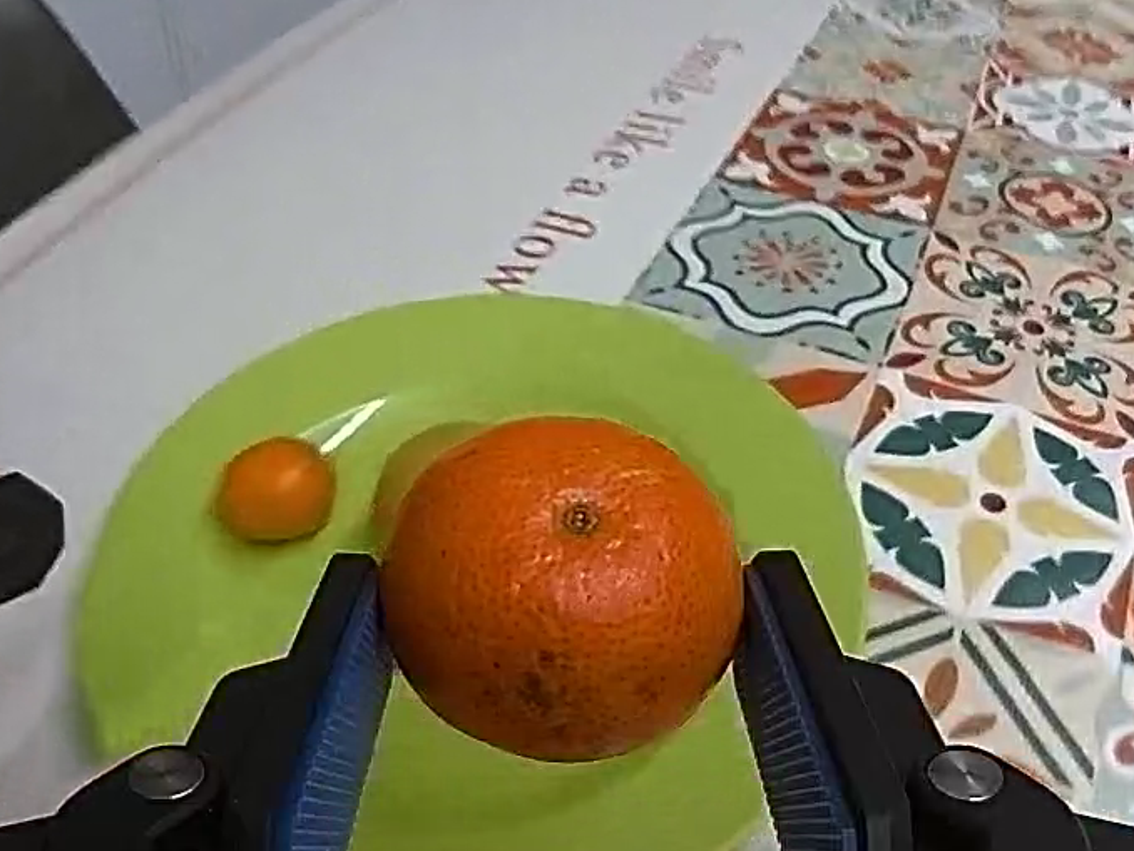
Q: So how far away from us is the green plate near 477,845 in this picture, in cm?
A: About 21.6 cm
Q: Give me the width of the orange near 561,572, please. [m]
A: About 0.041 m
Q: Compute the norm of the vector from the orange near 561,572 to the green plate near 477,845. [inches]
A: About 5.8 in
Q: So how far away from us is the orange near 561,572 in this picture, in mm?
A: About 106 mm
